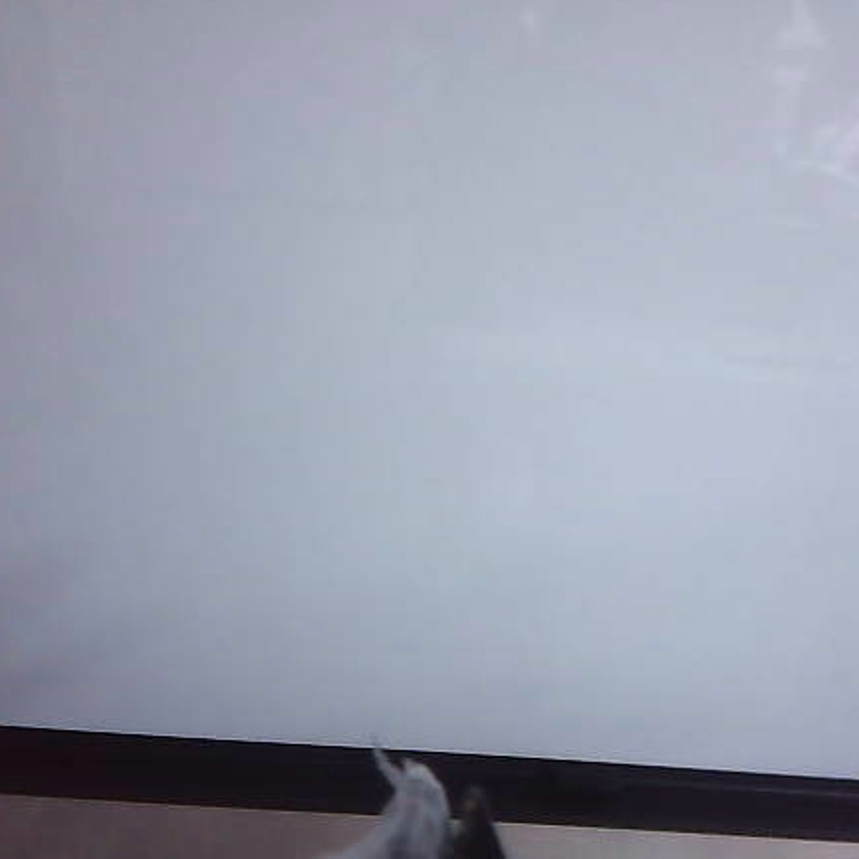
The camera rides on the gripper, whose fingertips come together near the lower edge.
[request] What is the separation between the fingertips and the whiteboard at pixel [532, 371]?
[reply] 11.0 in
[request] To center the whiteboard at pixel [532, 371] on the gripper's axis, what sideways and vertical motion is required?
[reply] 0.2 in right; 2.5 in down
